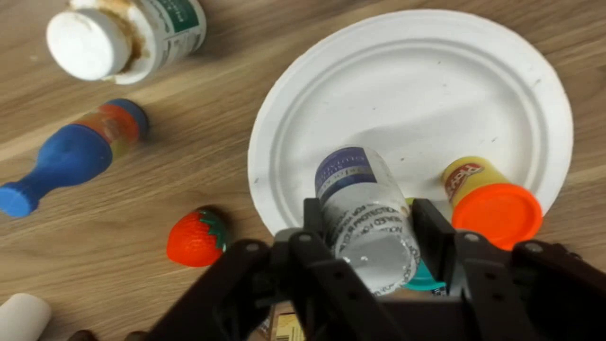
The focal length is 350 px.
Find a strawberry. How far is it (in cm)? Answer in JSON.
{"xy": [194, 238], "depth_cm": 26.4}
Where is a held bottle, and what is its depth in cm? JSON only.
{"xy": [367, 215], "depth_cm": 14.5}
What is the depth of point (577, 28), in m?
0.208
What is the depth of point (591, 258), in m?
0.296
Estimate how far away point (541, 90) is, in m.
0.211
